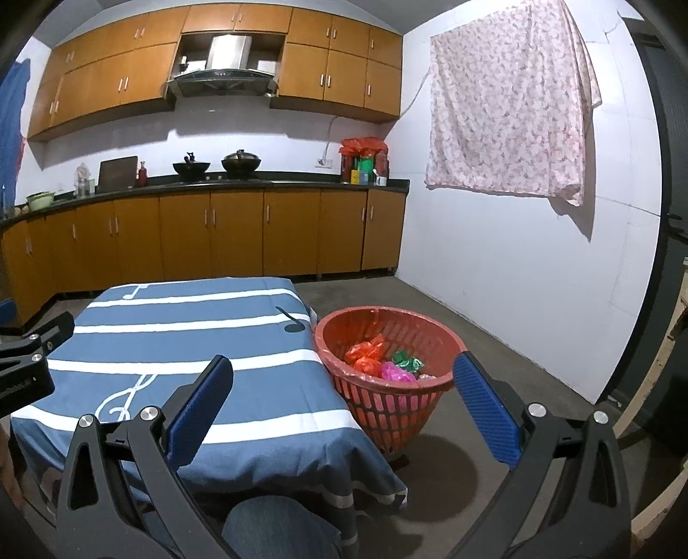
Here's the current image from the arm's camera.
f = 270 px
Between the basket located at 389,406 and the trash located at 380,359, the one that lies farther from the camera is the trash.
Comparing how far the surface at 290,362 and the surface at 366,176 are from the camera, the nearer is the surface at 290,362.
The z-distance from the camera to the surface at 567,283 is 95.0cm.
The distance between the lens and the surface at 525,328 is 120.1cm.
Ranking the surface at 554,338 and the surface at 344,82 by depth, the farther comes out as the surface at 344,82.
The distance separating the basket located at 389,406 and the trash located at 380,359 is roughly 17.2cm.
